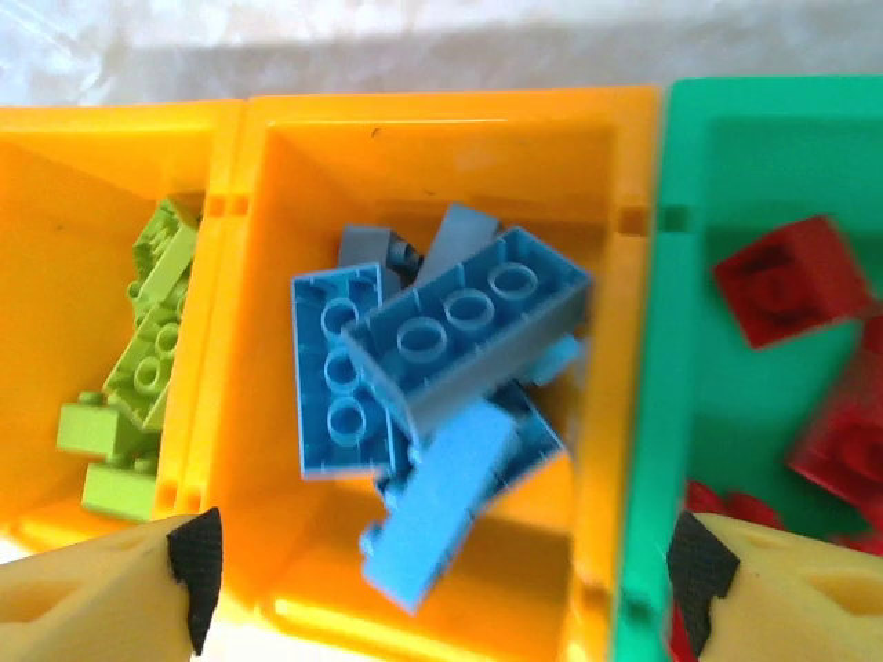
In gripper coordinates, the vertical delta from the gripper's pointing axis to the green bin at pixel (773,101) is 6.8 cm up.
The forward distance from the fingertips along the gripper's axis to the green bin at pixel (773,101) is 6.4 cm.
The depth of the blurred light-blue lego at pixel (444,506) is 15.4 cm.
To line the gripper up with the green bin at pixel (773,101), it needs to move 7.5 cm right.
